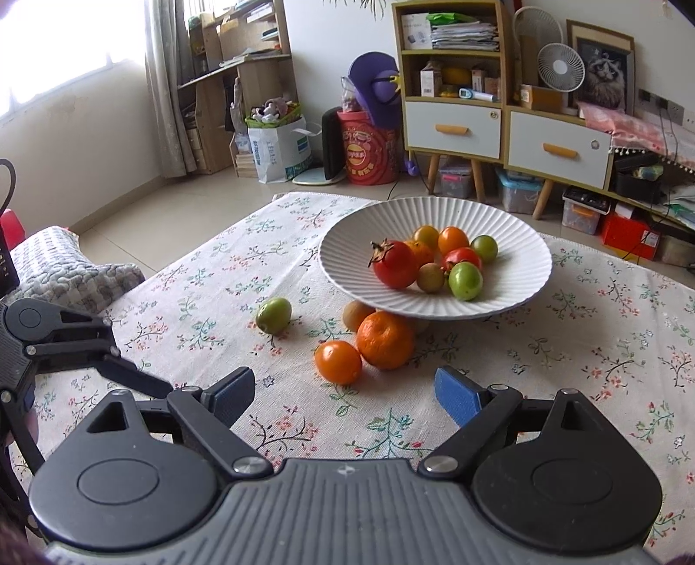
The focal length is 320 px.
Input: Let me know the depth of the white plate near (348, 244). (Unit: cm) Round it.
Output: Around 30 cm.
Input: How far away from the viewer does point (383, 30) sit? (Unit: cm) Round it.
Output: I'd say 103 cm.
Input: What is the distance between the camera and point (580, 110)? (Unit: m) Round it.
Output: Looks like 0.70 m.
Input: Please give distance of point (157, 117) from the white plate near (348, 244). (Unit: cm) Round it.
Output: Somewhere around 219 cm.
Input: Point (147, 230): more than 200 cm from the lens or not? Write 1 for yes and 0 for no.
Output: 0
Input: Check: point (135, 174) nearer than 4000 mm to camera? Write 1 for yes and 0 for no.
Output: 1
